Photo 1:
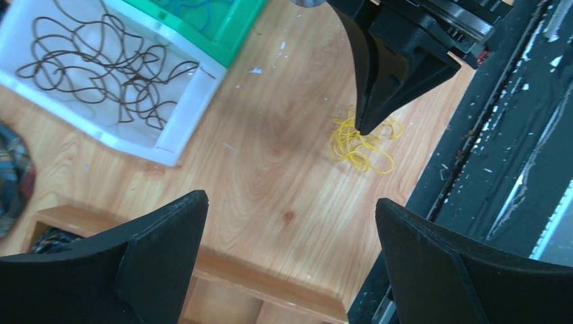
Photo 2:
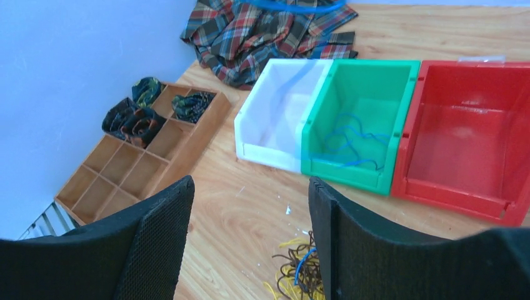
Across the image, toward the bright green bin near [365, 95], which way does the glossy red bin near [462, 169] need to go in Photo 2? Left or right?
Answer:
left
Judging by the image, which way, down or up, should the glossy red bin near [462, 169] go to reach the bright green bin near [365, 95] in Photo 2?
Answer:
up
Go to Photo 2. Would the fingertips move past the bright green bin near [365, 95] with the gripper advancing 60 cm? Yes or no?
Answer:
yes
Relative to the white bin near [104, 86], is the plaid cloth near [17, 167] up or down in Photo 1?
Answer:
down
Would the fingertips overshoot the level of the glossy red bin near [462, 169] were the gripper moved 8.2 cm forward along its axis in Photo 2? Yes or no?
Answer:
no
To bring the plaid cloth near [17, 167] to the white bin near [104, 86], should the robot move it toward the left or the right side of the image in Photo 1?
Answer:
right
